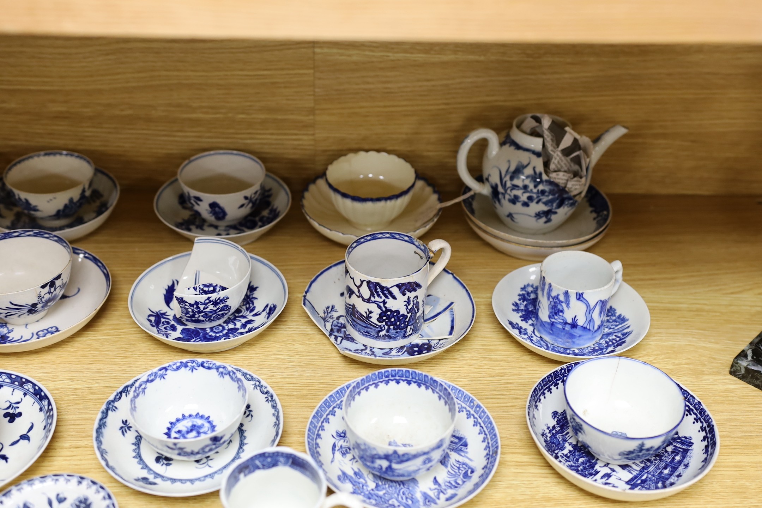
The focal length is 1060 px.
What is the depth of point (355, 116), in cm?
98.8
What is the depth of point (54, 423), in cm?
76.9
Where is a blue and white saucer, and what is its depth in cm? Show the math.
Location: (181, 472)
Edge pixels: (99, 458), (282, 427)
Size in the image = √((282 − 99)² + (458 − 427)²) = 186 px
Physical size ≈ 13.4 cm
Distance from the camera = focal length × physical size ÷ size in the image = 1060 × 13.4 ÷ 186 = 76.4 cm
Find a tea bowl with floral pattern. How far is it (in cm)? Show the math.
Location: (189, 407)
Edge pixels: (132, 419), (247, 395)
Size in the image = √((247 − 132)² + (419 − 395)²) = 117 px
Physical size ≈ 8.7 cm
Distance from the camera = focal length × physical size ÷ size in the image = 1060 × 8.7 ÷ 117 = 78.8 cm
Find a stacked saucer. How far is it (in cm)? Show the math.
Location: (541, 243)
Edge pixels: (471, 228), (608, 226)
Size in the image = √((608 − 471)² + (228 − 226)²) = 137 px
Physical size ≈ 12.5 cm
Distance from the camera = focal length × physical size ÷ size in the image = 1060 × 12.5 ÷ 137 = 96.7 cm
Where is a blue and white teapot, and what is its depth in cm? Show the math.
Location: (530, 175)
Edge pixels: (464, 181), (627, 131)
Size in the image = √((627 − 464)² + (181 − 131)²) = 170 px
Physical size ≈ 14.9 cm
Distance from the camera = focal length × physical size ÷ size in the image = 1060 × 14.9 ÷ 170 = 92.9 cm
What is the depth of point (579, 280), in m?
0.895
